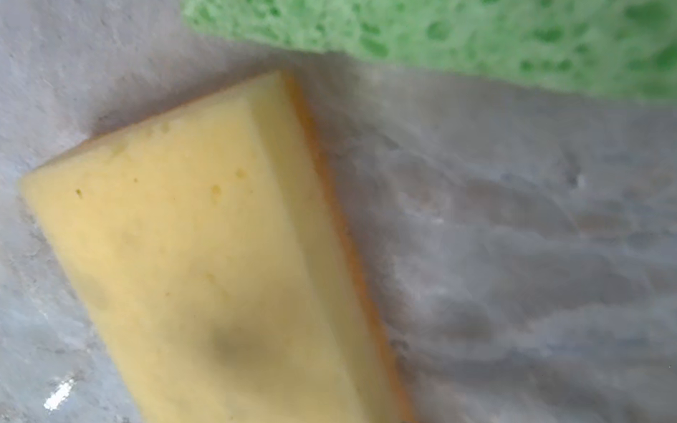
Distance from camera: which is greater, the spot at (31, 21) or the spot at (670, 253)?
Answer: The spot at (31, 21)
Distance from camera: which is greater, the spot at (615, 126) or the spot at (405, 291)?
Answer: The spot at (405, 291)
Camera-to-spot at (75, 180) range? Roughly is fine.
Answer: Roughly 94 millimeters
